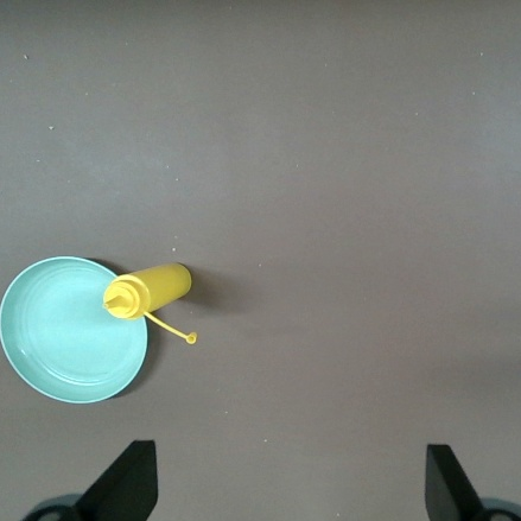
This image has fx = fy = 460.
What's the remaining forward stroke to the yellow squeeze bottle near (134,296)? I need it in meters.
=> 0.311 meters more.
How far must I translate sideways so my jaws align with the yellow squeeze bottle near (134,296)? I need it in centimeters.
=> 18.2 centimeters to the left, approximately.
